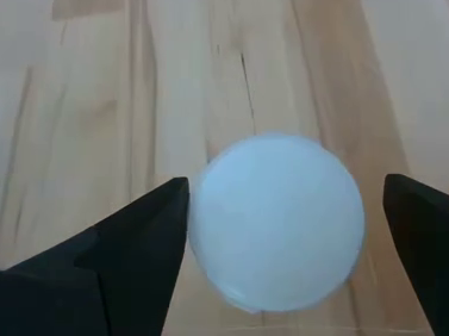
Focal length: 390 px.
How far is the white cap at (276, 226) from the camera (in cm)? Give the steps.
Real size ≈ 4.4 cm
Edge pixels: (276, 134), (276, 310)
Apparent size = 310 - 134 = 176 px
Depth = focal length · real size / apparent size = 390 · 4.4 / 176 = 9.8 cm
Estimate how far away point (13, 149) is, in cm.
18.8
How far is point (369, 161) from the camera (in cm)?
16.8
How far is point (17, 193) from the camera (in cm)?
17.8
